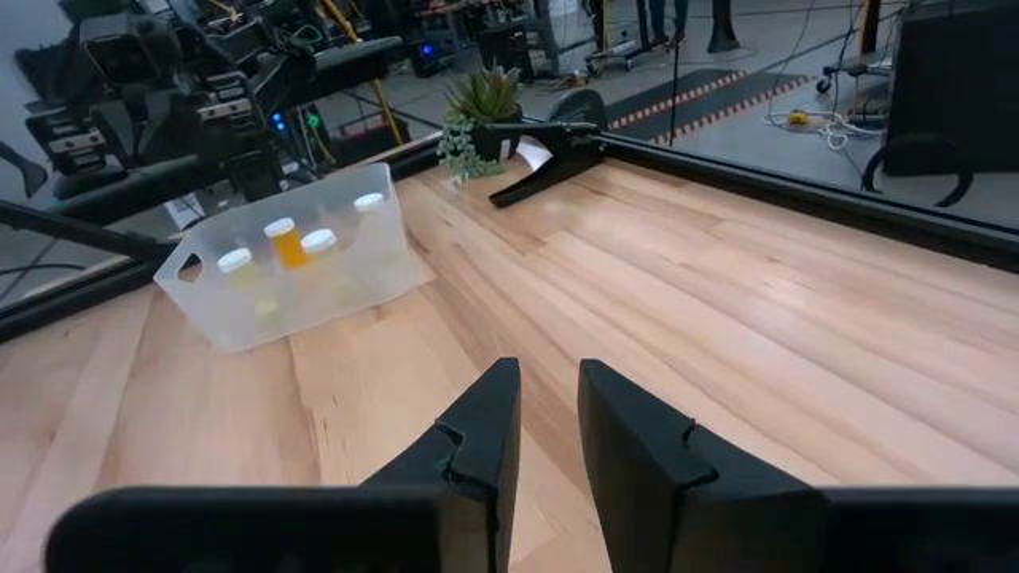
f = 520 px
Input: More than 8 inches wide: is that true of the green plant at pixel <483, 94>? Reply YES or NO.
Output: NO.
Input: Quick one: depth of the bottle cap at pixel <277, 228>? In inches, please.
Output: Close to 18.5 inches.
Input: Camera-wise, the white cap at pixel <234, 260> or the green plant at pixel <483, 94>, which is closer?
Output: The white cap is closer to the camera.
